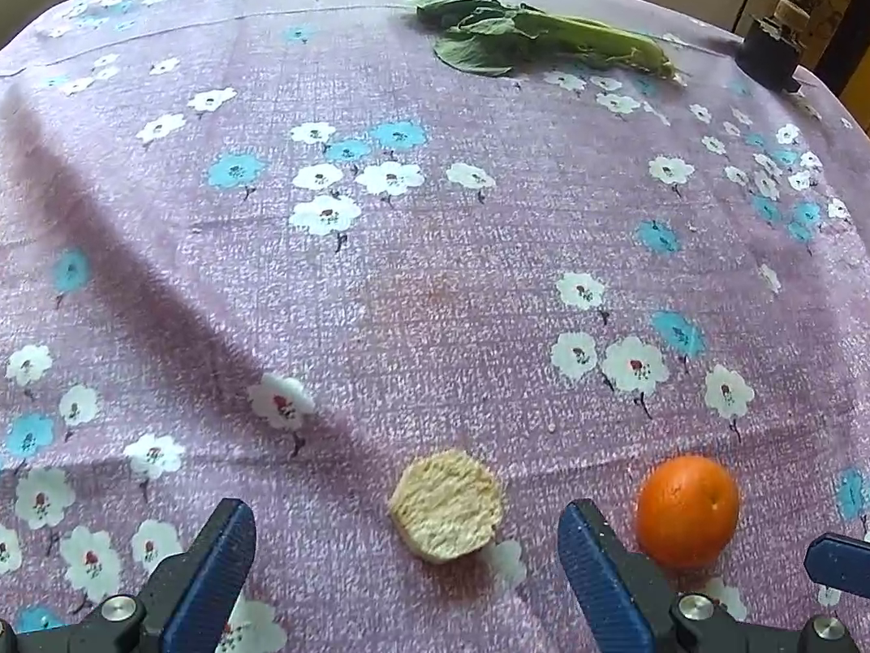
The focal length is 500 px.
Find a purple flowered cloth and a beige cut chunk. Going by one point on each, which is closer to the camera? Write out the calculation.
Purple flowered cloth: pixel (213, 240), depth ≈ 18.4 cm
Beige cut chunk: pixel (447, 504), depth ≈ 12.5 cm
Comparison: 12.5 < 18.4
Answer: beige cut chunk
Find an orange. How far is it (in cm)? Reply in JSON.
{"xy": [686, 515], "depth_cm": 12.2}
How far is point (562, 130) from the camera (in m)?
0.23
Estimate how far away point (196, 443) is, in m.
0.14
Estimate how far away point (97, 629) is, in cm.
6.3
